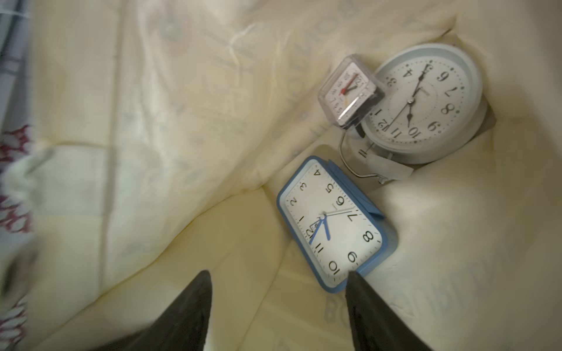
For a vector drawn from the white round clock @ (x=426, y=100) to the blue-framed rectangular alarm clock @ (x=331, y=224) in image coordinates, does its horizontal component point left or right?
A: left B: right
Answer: A
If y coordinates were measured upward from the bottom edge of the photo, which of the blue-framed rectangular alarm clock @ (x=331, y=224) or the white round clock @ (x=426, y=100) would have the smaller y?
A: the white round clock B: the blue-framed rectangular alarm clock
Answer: B
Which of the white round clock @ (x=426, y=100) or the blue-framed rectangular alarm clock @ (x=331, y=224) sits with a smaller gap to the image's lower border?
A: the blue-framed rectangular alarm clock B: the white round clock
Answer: A
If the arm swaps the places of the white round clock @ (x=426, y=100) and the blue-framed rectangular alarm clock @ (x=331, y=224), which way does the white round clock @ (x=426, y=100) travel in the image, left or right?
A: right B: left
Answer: B
